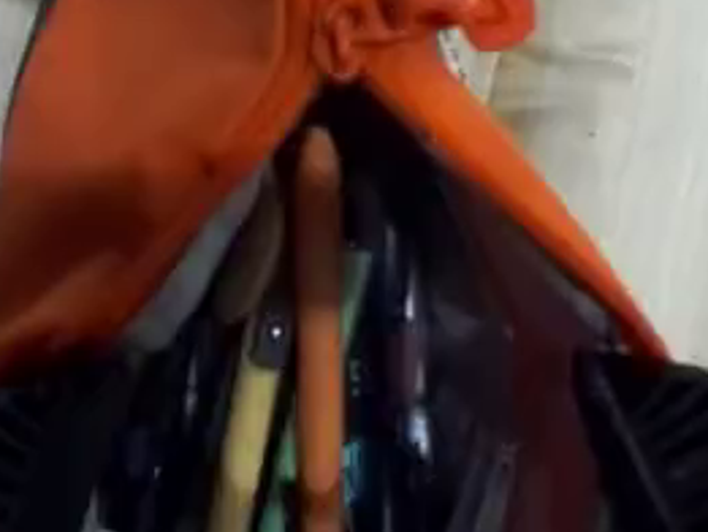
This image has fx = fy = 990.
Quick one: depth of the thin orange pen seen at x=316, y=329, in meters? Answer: 0.215 meters
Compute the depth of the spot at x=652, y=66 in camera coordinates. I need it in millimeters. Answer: 303 millimeters
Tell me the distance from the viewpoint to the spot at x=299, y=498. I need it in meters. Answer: 0.230 meters
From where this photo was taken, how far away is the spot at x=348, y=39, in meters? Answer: 0.182 meters
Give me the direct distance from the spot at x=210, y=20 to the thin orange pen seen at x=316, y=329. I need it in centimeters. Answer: 6.8 centimeters
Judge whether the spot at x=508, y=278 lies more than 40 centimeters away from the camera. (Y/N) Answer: N
